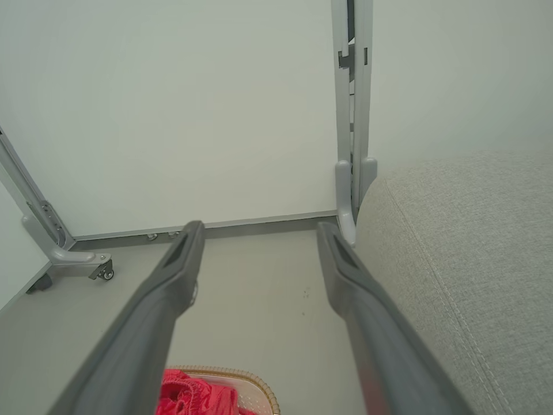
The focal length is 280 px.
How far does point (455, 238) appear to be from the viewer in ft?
1.074

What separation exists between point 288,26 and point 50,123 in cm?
69.7

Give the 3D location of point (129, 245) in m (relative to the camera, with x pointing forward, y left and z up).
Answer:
(1.004, 0.545, -0.141)

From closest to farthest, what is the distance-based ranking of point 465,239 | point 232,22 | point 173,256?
point 173,256, point 465,239, point 232,22

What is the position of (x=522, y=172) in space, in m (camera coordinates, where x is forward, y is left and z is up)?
(0.384, -0.315, 0.045)

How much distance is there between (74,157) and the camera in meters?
0.789

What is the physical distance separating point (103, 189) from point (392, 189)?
828mm

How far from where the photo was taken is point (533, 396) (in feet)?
0.655

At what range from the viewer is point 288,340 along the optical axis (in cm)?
61.7

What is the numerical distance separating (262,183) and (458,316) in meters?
0.619

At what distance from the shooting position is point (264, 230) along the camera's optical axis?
3.145ft

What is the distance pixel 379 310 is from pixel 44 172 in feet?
3.521

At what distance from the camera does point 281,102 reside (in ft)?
2.324

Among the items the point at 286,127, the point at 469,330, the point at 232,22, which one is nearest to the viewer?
the point at 469,330

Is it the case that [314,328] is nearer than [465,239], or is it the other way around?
[465,239]

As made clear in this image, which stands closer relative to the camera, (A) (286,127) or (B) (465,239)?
(B) (465,239)

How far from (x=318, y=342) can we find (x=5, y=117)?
1.033m

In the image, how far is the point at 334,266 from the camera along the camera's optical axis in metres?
0.090

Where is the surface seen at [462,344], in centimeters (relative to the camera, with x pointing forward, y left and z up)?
(25.1, -15.7, -11.6)

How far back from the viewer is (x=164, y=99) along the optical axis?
2.307 feet

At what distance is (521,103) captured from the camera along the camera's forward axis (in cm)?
69.9

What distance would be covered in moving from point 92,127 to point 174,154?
24.0 centimetres

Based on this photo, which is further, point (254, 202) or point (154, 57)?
point (254, 202)
